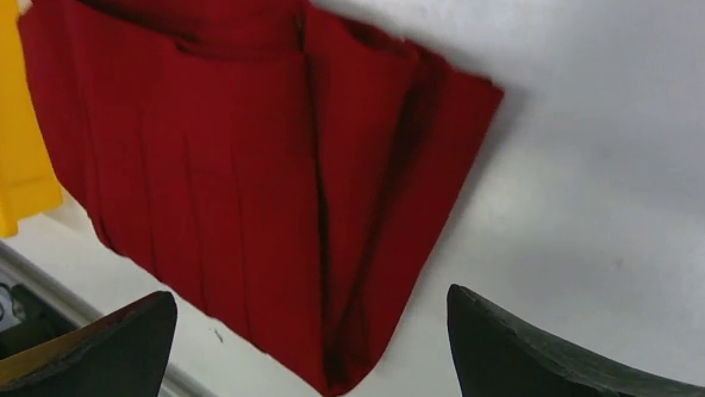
Operator: tool tip to the red cloth seen at <343, 132>, distance please
Robot: It measures 9.2 cm.
